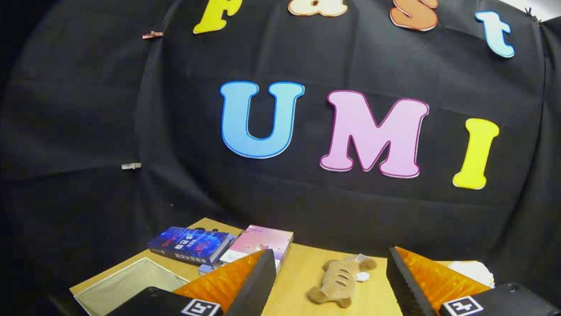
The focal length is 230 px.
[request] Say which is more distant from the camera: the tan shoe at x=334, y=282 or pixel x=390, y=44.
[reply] Pixel x=390, y=44.
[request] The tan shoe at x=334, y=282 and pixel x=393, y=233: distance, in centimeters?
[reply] About 41 cm.
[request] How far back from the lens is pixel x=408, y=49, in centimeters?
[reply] About 66 cm.
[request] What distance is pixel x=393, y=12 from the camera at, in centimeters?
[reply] About 65 cm.
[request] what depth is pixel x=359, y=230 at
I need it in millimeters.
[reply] About 828 mm.
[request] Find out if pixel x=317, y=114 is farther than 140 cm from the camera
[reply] No.
